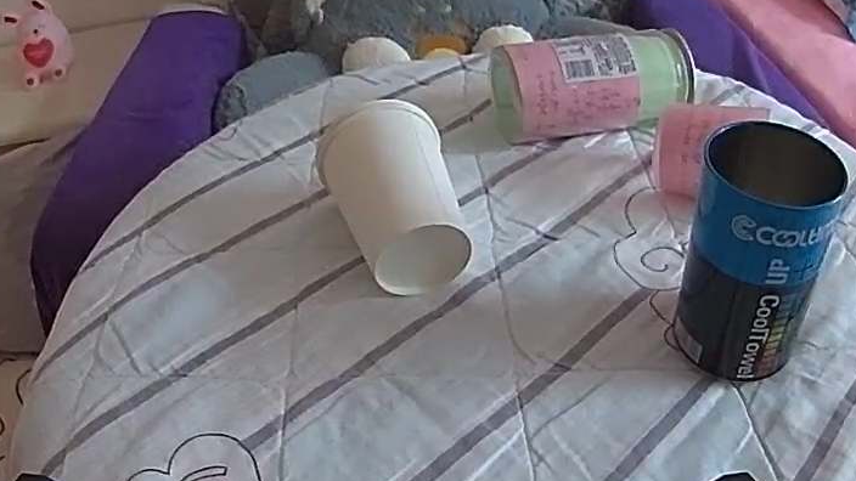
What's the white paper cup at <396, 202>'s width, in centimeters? 6.1cm
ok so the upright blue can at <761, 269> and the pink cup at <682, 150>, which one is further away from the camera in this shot The pink cup
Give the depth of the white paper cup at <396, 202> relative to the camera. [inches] 14.9in
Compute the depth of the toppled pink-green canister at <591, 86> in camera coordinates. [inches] 18.3in
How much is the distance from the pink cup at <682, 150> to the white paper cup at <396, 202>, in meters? 0.178m
